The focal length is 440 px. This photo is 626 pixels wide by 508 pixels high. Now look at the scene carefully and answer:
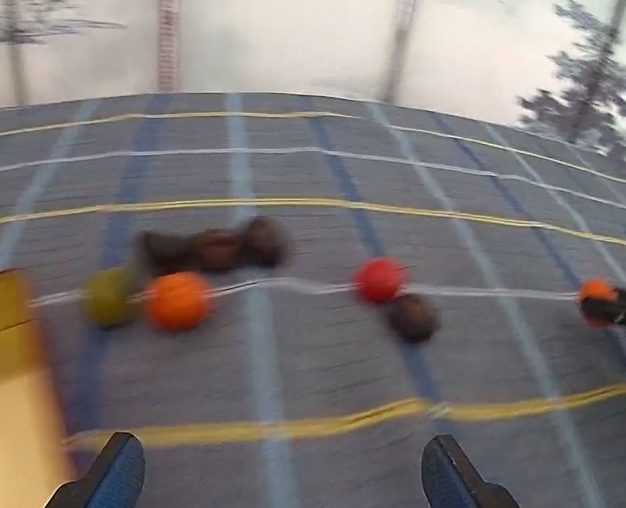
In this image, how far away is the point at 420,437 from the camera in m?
0.231

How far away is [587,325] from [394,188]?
0.764 ft

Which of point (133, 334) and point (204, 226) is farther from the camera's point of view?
point (204, 226)

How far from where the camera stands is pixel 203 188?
1.305 feet

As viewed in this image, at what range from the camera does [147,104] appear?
21.76 inches

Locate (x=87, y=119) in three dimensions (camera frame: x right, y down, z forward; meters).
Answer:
(-0.288, -0.187, 0.507)

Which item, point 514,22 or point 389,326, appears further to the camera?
point 514,22

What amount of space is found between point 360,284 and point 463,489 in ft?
0.738

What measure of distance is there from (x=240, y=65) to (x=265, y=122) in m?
0.431

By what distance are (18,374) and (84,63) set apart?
92.2 cm

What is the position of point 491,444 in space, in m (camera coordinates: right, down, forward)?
(0.110, 0.110, 0.232)

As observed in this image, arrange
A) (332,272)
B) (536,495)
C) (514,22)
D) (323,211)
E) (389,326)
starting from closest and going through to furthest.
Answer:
(536,495), (389,326), (332,272), (323,211), (514,22)

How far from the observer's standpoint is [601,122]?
0.928 m

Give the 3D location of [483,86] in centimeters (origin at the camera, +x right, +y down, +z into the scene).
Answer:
(40.4, -40.6, 93.7)

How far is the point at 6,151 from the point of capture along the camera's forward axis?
1.406ft

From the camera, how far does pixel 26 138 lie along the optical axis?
1.498 ft

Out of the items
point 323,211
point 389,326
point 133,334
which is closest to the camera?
point 133,334

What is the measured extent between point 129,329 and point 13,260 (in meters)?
0.134

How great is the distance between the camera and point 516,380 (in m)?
0.276

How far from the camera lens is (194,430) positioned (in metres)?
0.214

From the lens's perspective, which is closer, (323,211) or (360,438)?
(360,438)

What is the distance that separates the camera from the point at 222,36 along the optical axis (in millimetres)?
829

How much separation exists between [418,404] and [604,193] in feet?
1.900
